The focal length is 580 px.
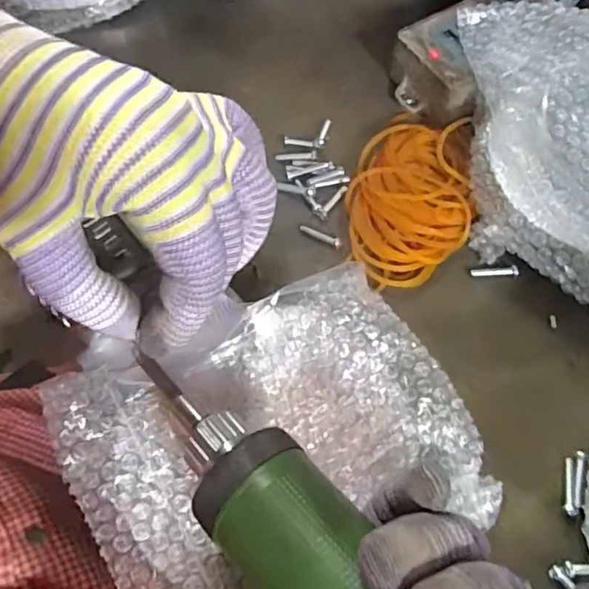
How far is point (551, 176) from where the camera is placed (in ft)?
0.841

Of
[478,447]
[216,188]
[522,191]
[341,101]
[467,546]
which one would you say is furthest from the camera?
[341,101]

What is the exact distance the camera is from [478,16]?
0.927 ft

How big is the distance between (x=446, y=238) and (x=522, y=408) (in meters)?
0.088

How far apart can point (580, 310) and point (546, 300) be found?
0.055 feet

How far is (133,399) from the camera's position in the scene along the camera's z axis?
0.773ft

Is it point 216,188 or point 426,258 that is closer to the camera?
point 216,188

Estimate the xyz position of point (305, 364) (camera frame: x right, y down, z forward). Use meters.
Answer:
(0.005, 0.029, 0.245)

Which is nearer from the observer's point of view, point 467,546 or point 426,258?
point 467,546

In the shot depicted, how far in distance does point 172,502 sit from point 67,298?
8.4 cm

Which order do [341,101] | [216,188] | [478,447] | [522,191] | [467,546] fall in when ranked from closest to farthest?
[467,546] < [216,188] < [478,447] < [522,191] < [341,101]

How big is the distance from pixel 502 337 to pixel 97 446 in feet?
0.607

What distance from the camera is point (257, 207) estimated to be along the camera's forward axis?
234 millimetres

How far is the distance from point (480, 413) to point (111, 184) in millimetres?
181

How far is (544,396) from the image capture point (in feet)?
0.860

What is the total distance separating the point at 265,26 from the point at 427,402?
0.890 feet

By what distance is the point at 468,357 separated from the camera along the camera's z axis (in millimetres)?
271

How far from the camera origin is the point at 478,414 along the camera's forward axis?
258mm

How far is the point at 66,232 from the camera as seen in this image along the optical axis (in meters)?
0.196

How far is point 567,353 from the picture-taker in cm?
27.2

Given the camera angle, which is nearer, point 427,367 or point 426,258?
point 427,367

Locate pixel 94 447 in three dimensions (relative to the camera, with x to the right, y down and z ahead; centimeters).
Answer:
(-7.7, 5.9, 22.8)

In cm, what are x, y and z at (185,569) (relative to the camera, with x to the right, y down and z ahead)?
(-4.0, 10.0, 21.6)
